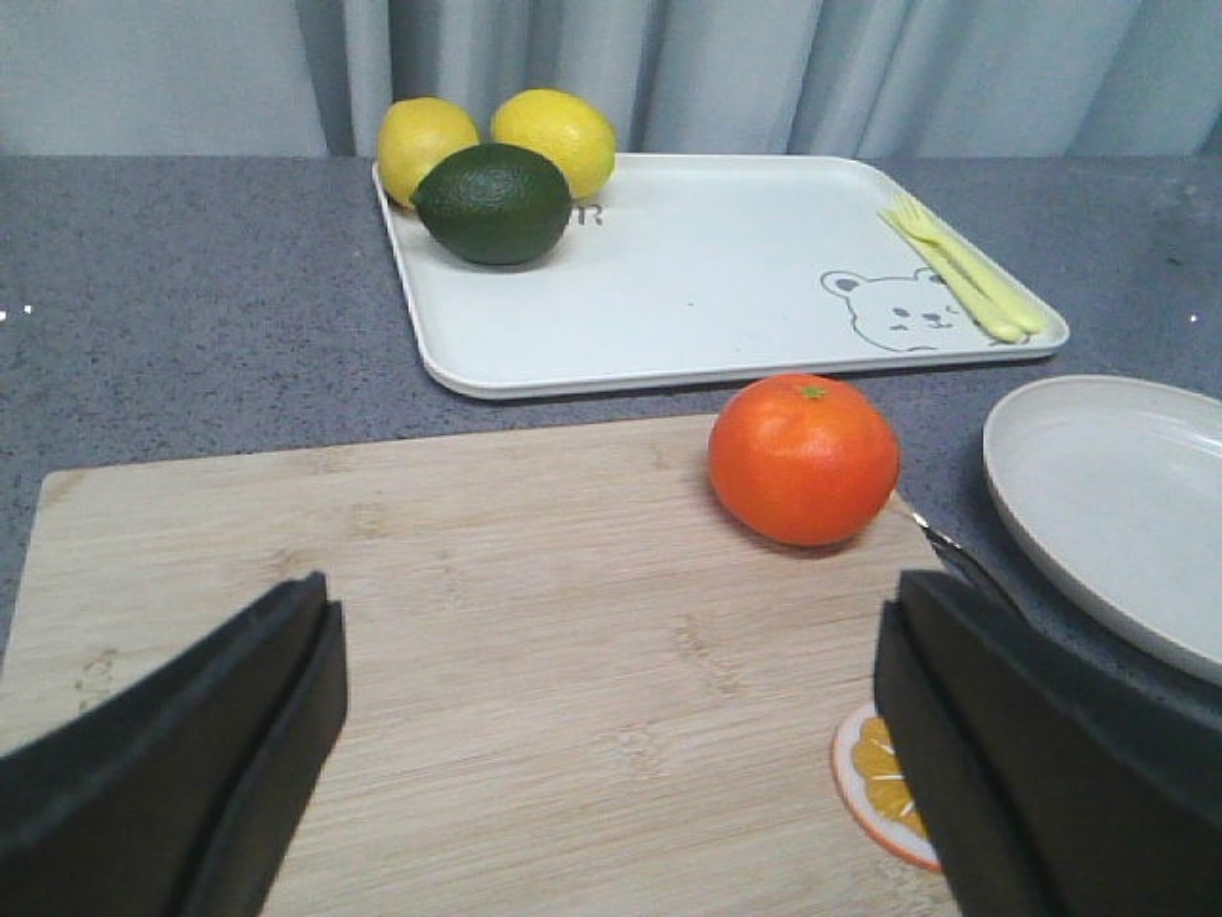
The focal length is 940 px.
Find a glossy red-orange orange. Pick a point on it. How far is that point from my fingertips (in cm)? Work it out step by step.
Where the fingertips would meet: pixel (608, 687), depth: about 11.6 cm
Glossy red-orange orange: pixel (804, 457), depth: about 33.8 cm
Ahead = object depth - fingertip depth = 33.8 - 11.6 = 22.2 cm
Right of the fingertips: about 7.0 cm
Down from the fingertips: about -1.9 cm
Total distance = sqrt(ahead^2 + right^2 + down^2) = sqrt(22.2^2 + 7.0^2 + (-1.9)^2) = 23.4 cm
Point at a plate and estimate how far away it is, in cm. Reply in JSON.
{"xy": [1100, 463], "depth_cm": 46.6}
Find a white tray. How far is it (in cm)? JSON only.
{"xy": [711, 268], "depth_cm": 56.8}
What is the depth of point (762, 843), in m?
0.268
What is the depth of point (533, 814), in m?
0.265
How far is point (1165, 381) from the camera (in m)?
0.556
